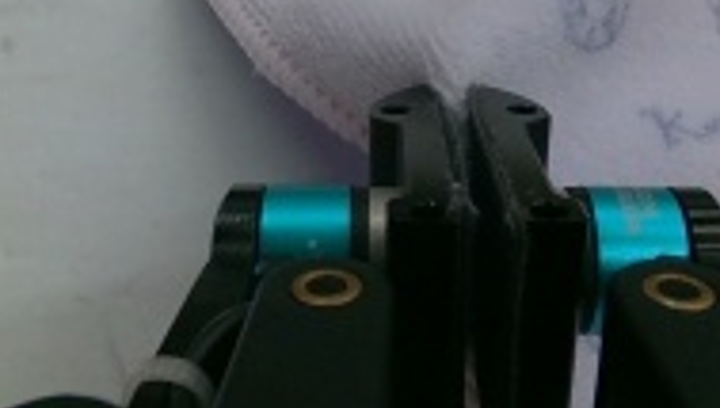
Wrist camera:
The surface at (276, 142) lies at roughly 5.2 in from the camera.
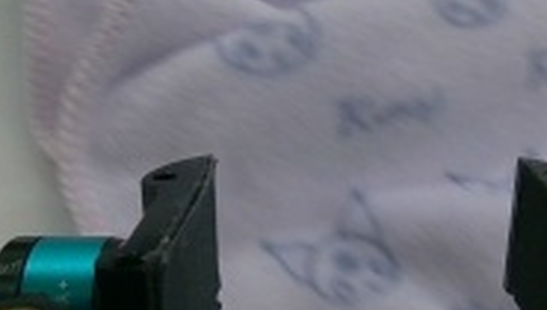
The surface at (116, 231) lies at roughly 4.6 in from the camera.
